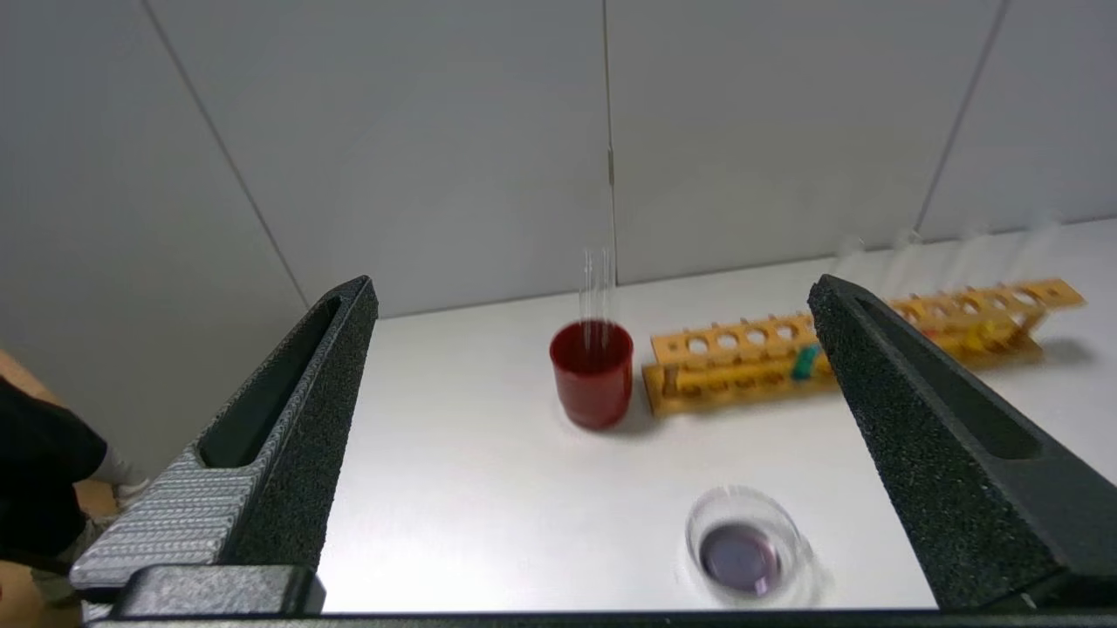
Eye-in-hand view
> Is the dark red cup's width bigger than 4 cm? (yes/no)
yes
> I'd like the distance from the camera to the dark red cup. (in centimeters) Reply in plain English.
Approximately 54.0 cm.
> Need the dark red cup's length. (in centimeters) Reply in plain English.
Around 11.1 cm, longest side.
